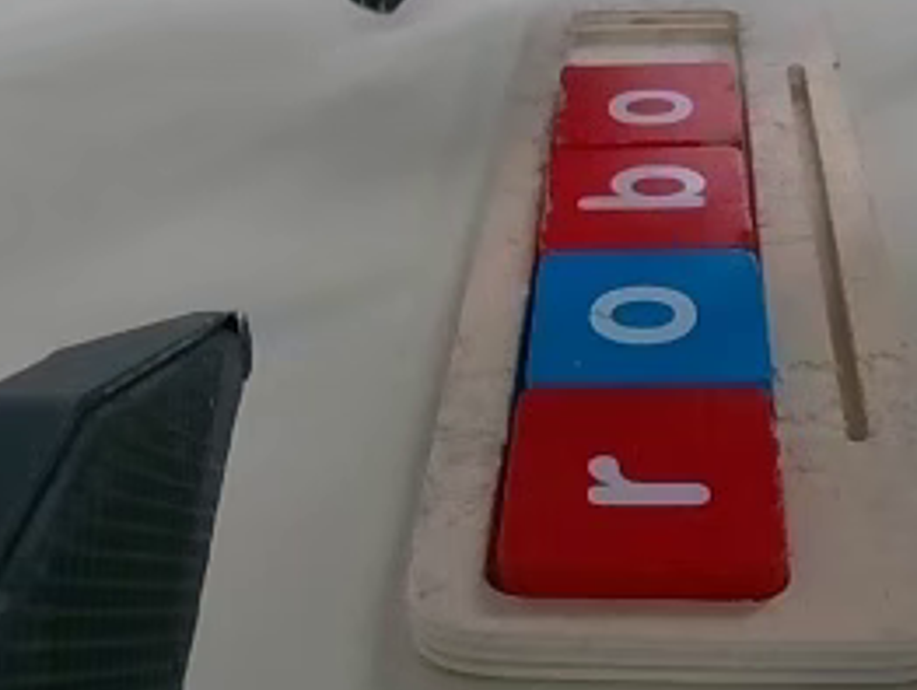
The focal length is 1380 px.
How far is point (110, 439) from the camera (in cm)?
7.6
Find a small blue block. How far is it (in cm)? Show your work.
Position in the image: (621, 320)
Opposite edges: (530, 318), (764, 318)
Apparent size = 764 - 530 = 234 px
Real size ≈ 3.3 cm
Depth = focal length * real size / apparent size = 1380 * 3.3 / 234 = 19.5 cm
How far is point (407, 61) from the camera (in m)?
0.287
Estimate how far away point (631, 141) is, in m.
0.238
